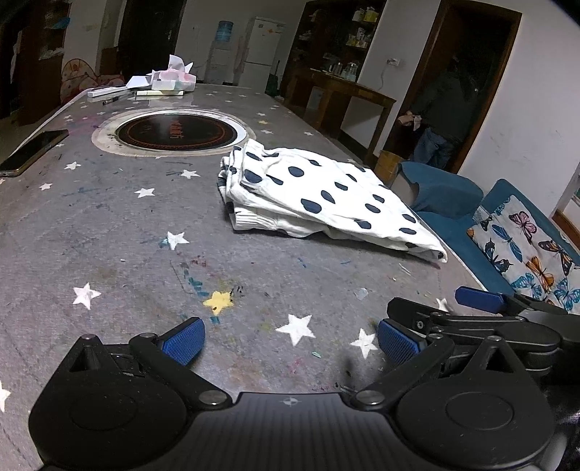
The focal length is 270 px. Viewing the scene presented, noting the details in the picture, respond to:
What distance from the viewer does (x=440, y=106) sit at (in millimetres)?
1563

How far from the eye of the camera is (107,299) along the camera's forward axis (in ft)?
0.522

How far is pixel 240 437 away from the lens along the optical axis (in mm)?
47

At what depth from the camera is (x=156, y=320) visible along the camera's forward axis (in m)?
0.162

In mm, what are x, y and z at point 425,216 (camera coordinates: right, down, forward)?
(641, -181, 1176)

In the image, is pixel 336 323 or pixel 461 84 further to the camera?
pixel 461 84

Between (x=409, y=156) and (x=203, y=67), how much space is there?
3.779 metres

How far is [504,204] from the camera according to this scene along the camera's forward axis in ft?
3.980

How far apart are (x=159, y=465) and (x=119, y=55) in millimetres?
5012

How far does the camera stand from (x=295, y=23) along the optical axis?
344.1 cm

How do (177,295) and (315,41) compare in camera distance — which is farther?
(315,41)

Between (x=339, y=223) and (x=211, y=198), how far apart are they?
140 mm

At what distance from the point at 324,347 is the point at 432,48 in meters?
2.634

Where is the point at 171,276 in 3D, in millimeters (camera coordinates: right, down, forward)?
(-93, 17, 193)

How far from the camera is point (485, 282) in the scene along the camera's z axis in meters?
0.949

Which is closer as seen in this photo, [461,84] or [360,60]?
[461,84]

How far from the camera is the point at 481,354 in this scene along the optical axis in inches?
2.78

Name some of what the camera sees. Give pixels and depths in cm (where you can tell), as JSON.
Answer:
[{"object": "butterfly cushion", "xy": [526, 246]}, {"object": "table", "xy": [91, 225], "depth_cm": 20.3}, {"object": "hotplate", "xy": [178, 132], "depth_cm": 42.3}]
